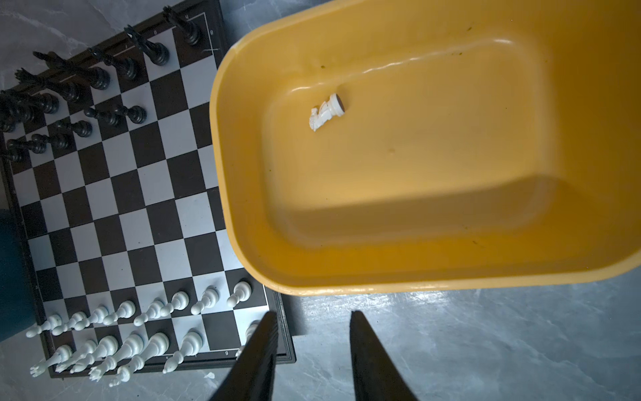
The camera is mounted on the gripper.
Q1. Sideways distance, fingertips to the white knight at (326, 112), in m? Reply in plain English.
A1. Lining my fingers up with the white knight at (326, 112) takes a sideways move of 0.013 m right.

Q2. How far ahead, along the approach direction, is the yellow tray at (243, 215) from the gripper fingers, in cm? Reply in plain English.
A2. The fingertips would come level with the yellow tray at (243, 215) after a forward move of 8.2 cm.

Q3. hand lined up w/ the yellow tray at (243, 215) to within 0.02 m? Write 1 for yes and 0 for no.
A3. 0

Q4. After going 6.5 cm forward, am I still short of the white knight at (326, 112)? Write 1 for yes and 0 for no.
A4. 1

